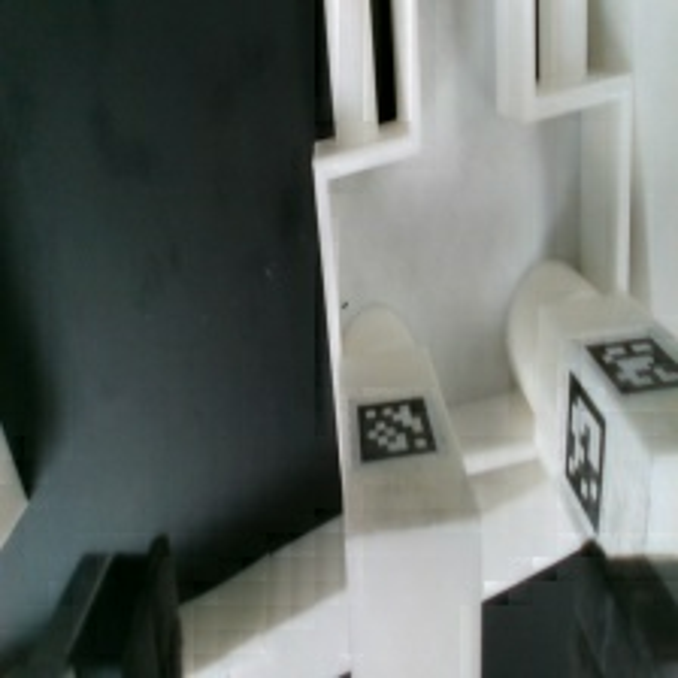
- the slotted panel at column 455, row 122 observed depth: 7 inches
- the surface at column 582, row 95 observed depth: 6 inches
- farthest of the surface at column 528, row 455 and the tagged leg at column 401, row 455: the surface at column 528, row 455
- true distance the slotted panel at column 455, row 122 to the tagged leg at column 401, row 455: 3 inches
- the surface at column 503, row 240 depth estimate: 7 inches
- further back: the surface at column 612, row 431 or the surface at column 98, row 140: the surface at column 98, row 140
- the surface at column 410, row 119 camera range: 6 inches
